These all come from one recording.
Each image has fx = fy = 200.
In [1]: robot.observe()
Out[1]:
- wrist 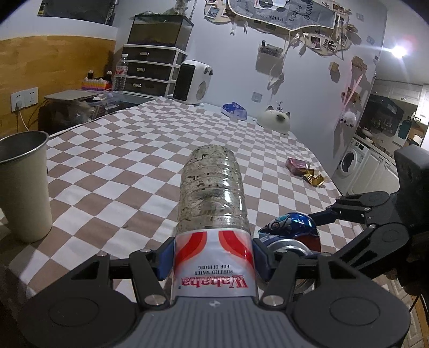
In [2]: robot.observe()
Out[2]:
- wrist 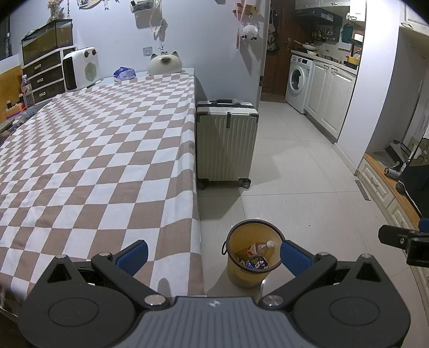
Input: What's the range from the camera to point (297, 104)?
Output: 262.0 cm
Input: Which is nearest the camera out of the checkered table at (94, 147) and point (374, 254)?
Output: the checkered table at (94, 147)
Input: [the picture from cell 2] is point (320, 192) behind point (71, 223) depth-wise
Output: yes
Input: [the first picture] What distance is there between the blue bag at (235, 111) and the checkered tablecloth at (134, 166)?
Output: 72.3 cm
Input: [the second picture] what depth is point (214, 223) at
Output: 117.9 cm
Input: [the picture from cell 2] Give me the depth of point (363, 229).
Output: 114.5 cm
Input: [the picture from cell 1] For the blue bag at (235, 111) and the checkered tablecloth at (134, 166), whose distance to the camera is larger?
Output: the blue bag
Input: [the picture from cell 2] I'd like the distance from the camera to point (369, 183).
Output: 139.8 cm
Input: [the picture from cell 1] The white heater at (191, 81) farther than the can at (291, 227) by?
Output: 59.4 cm
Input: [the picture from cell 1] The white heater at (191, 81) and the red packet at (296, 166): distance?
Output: 62.1 cm
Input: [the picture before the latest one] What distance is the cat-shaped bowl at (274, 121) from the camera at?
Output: 93.1 cm
